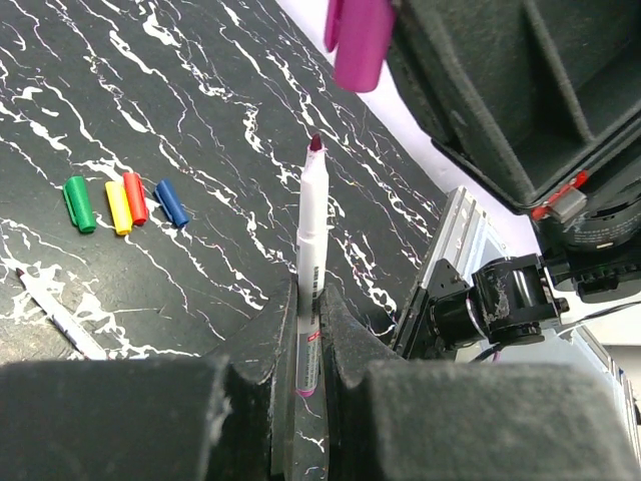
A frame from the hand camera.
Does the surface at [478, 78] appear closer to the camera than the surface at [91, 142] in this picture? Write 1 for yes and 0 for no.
1
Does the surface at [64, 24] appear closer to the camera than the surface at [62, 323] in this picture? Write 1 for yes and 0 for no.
0
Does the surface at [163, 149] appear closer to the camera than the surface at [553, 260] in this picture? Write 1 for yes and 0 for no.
0
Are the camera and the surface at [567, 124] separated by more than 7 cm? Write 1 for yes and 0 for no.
1
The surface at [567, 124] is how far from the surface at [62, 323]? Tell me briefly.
That's roughly 28.7 cm.
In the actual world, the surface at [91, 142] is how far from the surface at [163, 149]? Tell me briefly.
approx 5.9 cm
